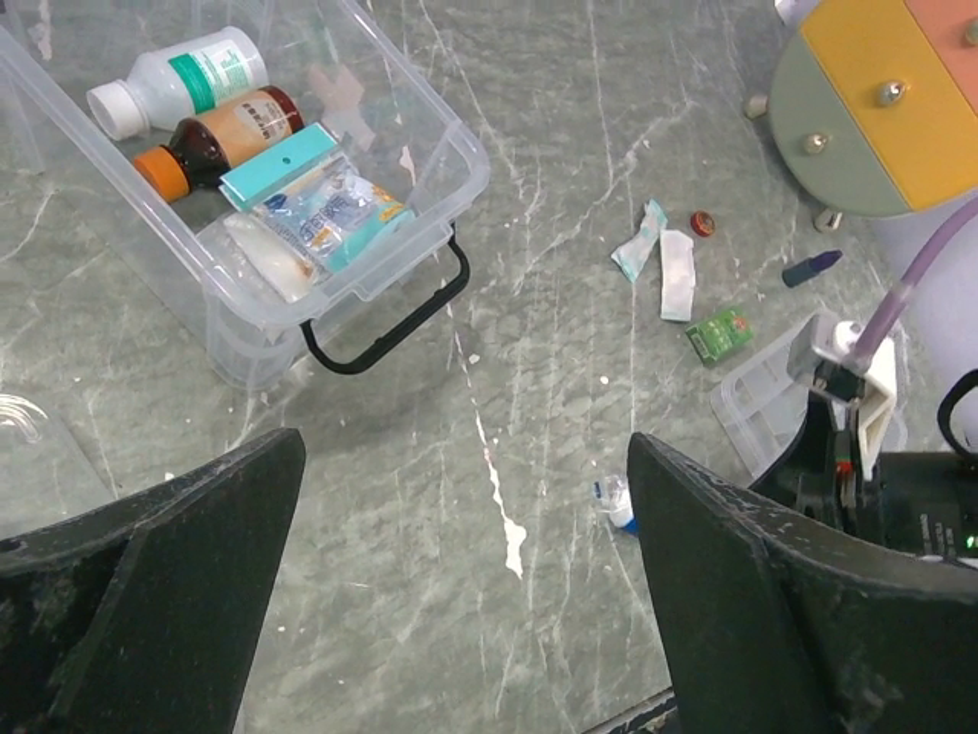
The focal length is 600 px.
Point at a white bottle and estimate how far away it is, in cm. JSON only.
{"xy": [176, 78], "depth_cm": 34.6}
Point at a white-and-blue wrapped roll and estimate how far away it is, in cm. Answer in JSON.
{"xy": [615, 502], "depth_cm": 42.6}
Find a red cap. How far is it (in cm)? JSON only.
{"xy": [702, 225], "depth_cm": 57.5}
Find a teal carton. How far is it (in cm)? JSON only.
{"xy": [278, 167], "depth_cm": 36.1}
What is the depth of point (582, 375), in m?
0.464
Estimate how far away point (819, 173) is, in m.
0.632
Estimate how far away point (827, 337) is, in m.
0.307
